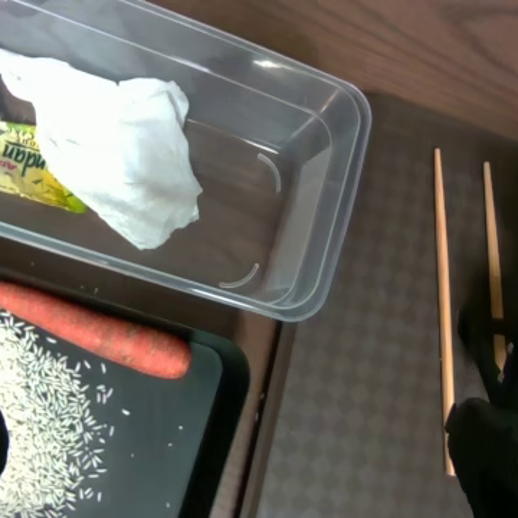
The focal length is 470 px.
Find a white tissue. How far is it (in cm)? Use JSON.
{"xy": [112, 141], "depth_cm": 29.3}
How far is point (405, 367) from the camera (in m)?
0.338
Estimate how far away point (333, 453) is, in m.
0.322
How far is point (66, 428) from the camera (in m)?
0.294
